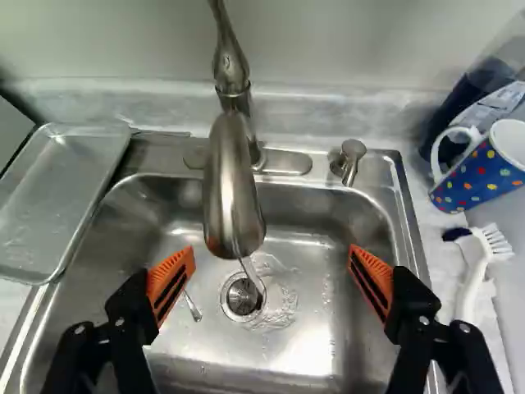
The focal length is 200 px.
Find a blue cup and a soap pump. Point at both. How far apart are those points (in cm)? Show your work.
Blue cup: at (480, 176), depth ≈ 26.0 cm
Soap pump: at (350, 160), depth ≈ 35.1 cm
Difference in the image plane ≈ 14.9 cm
Depth difference = 35.1 - 26.0 = 9.1 cm
Total distance = √(difference in the image plane² + depth difference²) = √(14.9² + 9.1²) = 17.5 cm
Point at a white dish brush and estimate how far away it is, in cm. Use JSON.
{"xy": [476, 267], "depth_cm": 28.7}
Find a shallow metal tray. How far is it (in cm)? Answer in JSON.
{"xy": [66, 193], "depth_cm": 37.9}
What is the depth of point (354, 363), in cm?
39.6
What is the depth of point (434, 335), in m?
0.097
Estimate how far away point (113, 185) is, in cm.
38.4
